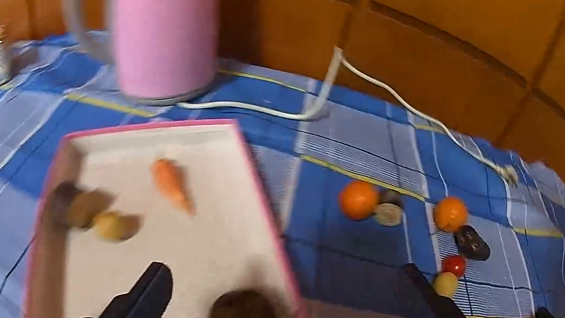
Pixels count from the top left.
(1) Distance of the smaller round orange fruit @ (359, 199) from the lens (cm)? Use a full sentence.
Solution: Relative to the camera, the smaller round orange fruit @ (359, 199) sits at a depth of 26.3 cm.
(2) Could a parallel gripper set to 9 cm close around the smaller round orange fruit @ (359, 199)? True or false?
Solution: True.
